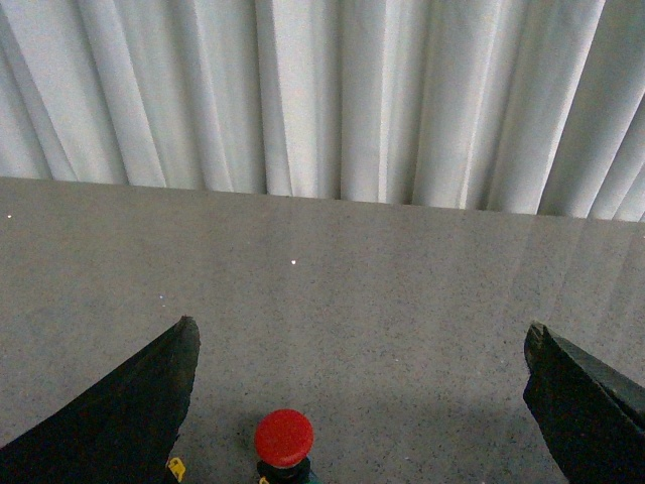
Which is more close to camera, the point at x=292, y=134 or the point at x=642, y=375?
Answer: The point at x=642, y=375
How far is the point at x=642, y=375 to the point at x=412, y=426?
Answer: 24.2 cm
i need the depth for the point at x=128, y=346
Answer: 41.8 cm
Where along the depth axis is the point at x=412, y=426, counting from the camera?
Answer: 33.8 cm
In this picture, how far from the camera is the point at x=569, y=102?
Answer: 55.8 cm
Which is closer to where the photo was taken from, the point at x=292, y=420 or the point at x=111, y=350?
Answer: The point at x=292, y=420
